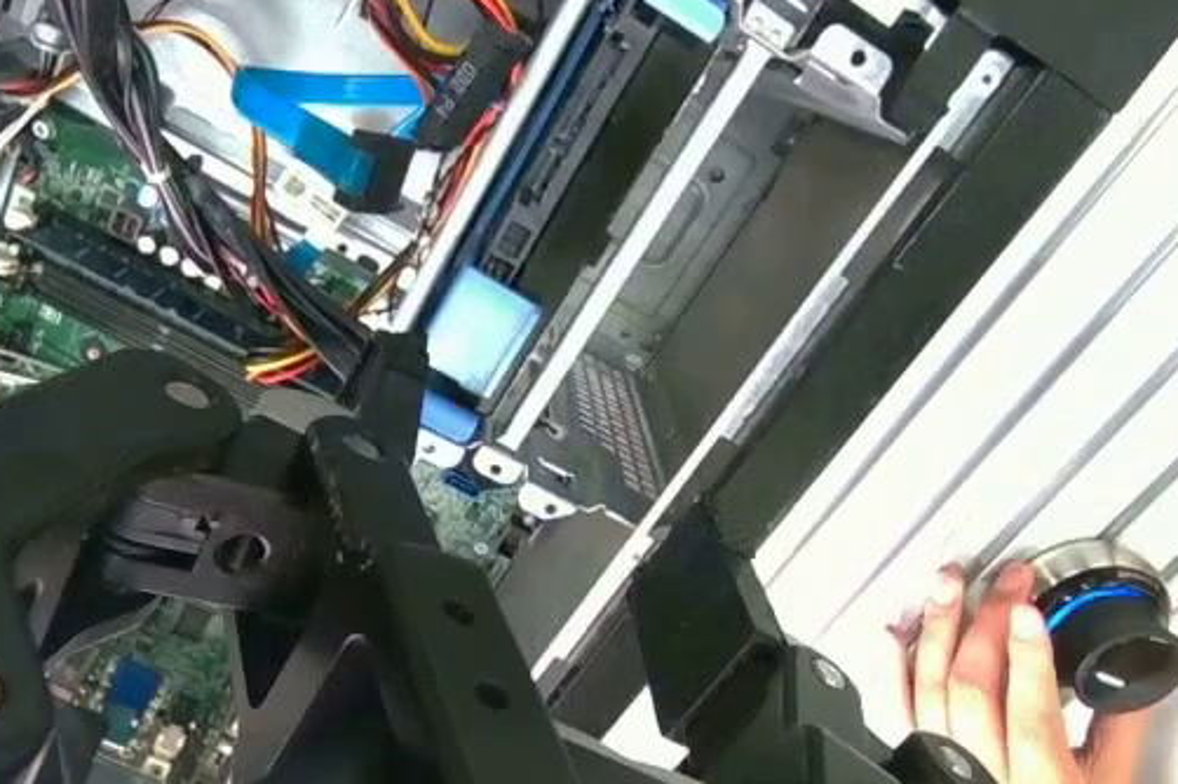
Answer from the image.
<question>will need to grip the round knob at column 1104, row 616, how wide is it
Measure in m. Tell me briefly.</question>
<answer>The span of the round knob at column 1104, row 616 from edge to edge is 0.052m.</answer>
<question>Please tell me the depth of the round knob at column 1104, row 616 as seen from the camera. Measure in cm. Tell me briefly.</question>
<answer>The estimated depth of the round knob at column 1104, row 616 from the camera is 39.6cm.</answer>
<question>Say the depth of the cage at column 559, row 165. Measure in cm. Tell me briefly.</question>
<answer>Seen from the camera, the cage at column 559, row 165 lies at a depth of 21.0cm.</answer>
